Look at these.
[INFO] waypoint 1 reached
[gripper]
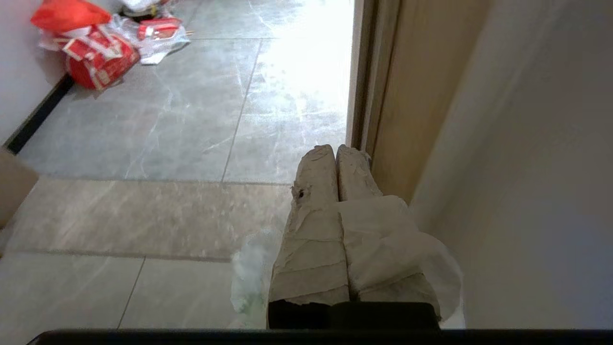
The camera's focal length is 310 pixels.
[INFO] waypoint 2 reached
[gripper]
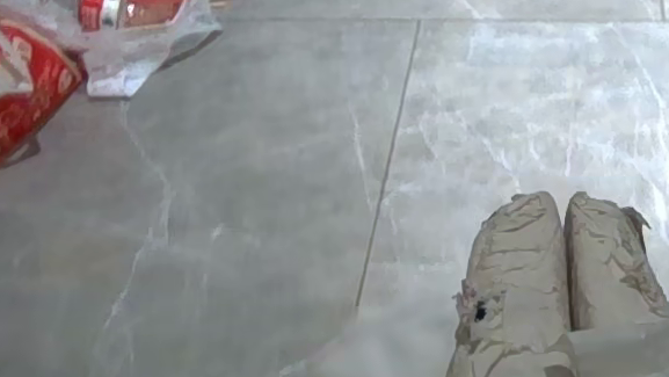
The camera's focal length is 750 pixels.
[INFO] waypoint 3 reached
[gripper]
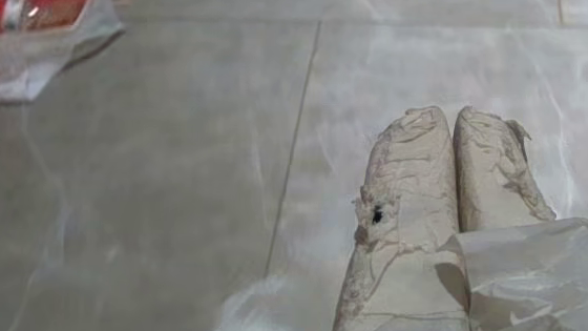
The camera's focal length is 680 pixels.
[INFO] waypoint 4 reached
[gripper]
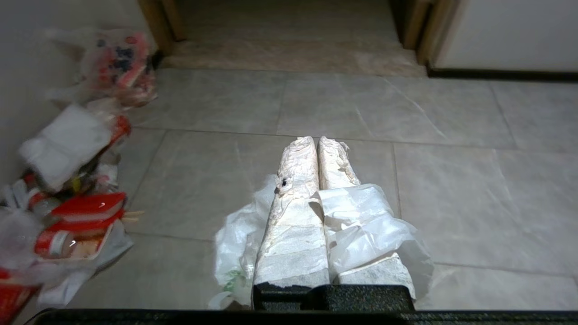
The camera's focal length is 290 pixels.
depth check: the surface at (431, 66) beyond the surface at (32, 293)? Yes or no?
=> Yes
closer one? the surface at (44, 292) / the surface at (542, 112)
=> The surface at (44, 292)
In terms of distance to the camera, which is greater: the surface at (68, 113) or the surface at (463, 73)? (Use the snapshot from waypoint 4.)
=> The surface at (463, 73)
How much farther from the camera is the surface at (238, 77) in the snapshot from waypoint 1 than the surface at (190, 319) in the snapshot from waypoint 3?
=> 15.6 in
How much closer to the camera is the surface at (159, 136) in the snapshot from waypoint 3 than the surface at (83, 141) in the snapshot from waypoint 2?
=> 7.4 in
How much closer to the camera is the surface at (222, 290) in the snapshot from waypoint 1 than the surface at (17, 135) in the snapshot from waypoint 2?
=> 19.1 in
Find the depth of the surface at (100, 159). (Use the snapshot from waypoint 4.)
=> ~36.3 in
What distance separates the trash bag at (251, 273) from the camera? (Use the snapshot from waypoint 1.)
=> ~29.6 in
